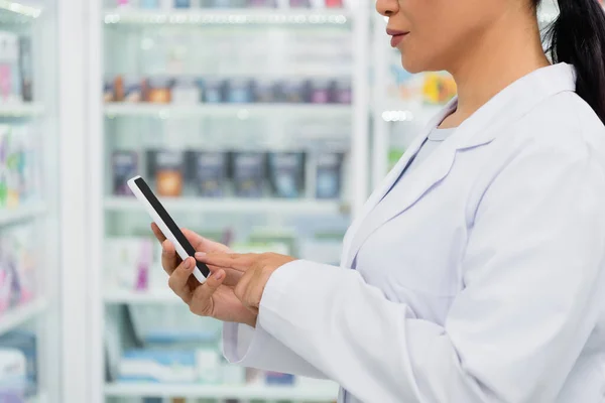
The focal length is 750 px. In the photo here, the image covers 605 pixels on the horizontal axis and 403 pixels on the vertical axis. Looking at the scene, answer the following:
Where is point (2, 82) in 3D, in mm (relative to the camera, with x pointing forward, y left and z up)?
(2727, 1088, 433)

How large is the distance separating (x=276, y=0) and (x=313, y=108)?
495 mm

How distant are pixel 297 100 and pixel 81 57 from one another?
922 mm

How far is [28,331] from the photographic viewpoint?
312 centimetres

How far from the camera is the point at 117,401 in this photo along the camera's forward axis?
3.55 meters

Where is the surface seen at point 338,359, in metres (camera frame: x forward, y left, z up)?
(0.87, -0.04, -0.18)

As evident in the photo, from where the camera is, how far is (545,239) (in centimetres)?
76

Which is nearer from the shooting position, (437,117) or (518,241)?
(518,241)

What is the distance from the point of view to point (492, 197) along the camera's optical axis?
2.68ft

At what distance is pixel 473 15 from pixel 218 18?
251 centimetres

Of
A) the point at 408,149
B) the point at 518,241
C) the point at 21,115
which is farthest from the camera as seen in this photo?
the point at 21,115

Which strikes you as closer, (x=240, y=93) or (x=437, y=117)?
(x=437, y=117)

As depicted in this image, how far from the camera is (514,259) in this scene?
76cm

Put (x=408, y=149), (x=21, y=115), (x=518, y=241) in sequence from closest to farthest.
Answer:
(x=518, y=241) < (x=408, y=149) < (x=21, y=115)

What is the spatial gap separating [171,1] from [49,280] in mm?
1292

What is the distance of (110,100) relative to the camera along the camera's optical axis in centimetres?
325

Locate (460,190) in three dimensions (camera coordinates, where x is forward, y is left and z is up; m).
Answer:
(0.88, -0.18, 0.01)

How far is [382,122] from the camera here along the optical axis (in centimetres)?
317

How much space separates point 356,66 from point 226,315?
2074 mm

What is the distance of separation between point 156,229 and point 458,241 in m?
0.51

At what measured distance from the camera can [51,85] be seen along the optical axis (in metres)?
3.12

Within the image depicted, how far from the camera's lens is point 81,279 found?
321 cm
